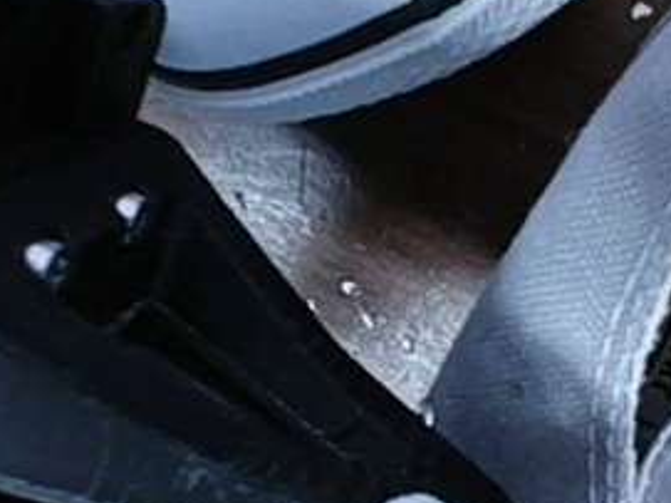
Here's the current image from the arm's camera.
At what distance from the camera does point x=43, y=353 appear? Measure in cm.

Estimated at 7.8 centimetres.

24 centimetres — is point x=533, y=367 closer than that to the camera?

Yes

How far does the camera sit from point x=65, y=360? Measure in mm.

I'd estimate 79 millimetres.

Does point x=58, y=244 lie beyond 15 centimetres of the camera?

No

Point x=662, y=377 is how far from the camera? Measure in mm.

Depth: 94 millimetres.

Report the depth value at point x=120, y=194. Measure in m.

Depth: 0.108 metres.

